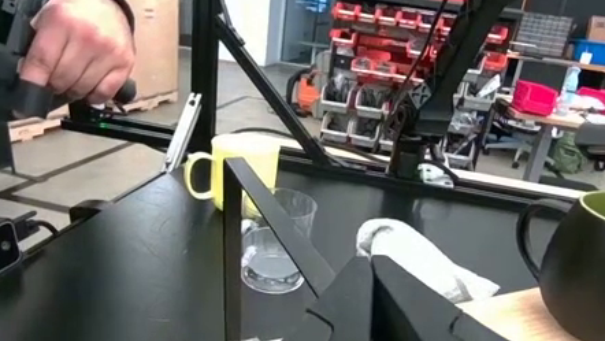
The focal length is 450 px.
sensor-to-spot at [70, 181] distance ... 8.5 ft.
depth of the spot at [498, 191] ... 2.5 ft.
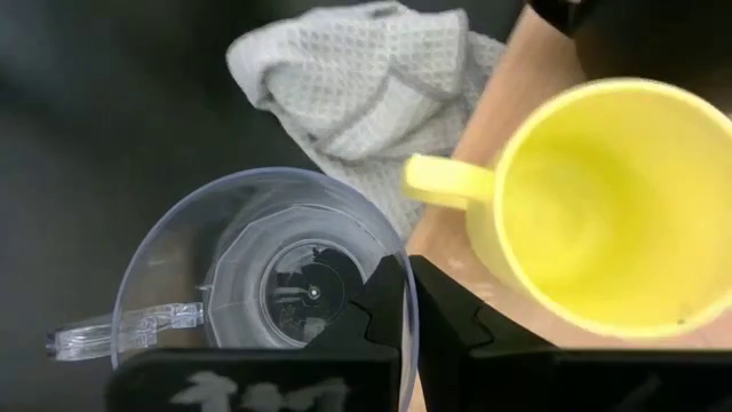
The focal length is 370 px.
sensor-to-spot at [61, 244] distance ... 0.9 ft.
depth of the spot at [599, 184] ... 0.6 ft.
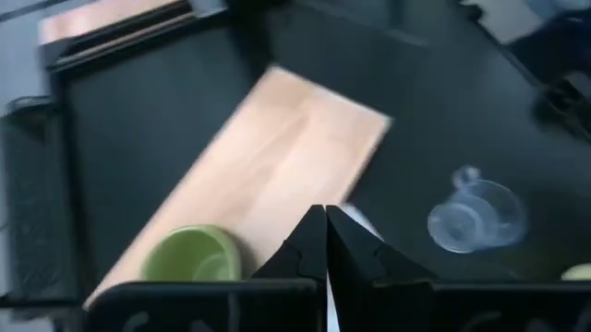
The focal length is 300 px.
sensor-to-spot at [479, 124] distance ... 1.5 ft.
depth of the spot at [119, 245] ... 1.4 ft.
